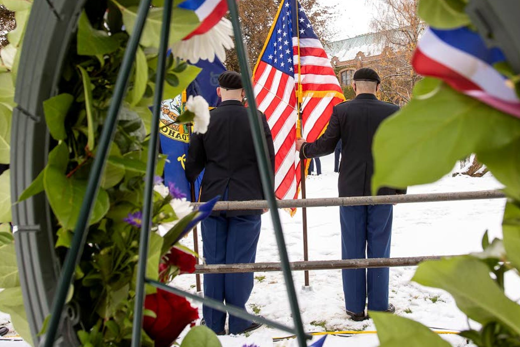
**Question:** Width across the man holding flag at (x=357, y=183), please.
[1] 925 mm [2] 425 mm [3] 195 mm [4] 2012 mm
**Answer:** 2

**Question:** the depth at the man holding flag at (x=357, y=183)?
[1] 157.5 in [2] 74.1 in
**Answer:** 1

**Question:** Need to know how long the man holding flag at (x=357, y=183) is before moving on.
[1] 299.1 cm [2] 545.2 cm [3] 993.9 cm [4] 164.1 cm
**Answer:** 4

